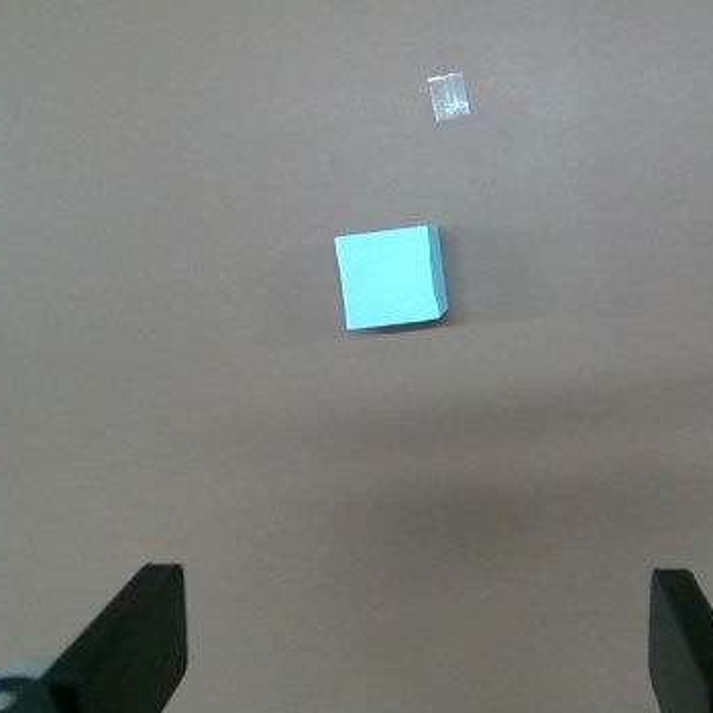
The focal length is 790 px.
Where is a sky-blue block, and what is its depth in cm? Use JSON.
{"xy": [390, 267], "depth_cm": 50.4}
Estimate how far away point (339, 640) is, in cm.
57.5
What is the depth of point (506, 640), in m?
0.567
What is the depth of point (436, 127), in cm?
54.4
